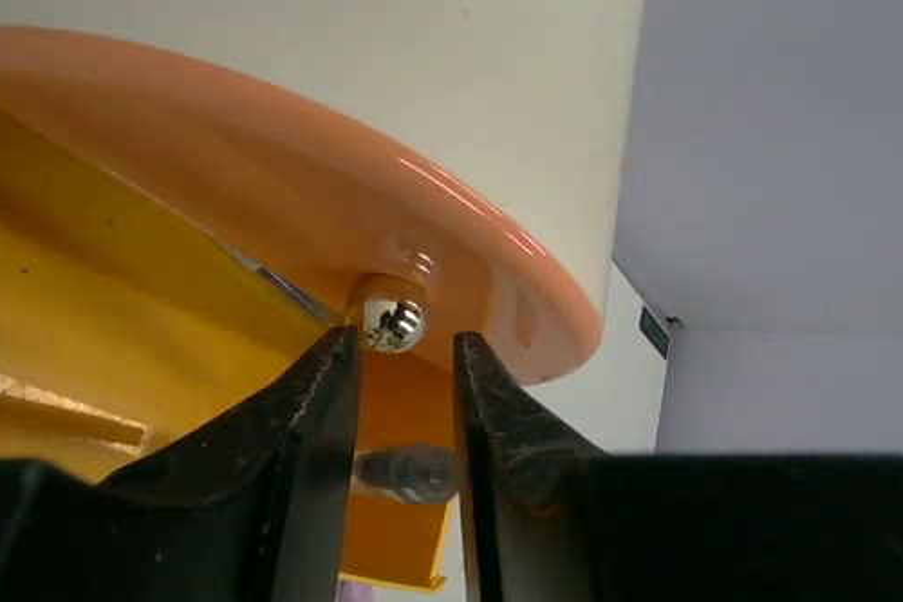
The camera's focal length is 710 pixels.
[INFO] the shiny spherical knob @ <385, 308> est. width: 0.8 in.
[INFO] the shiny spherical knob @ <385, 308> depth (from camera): 7.3 in.
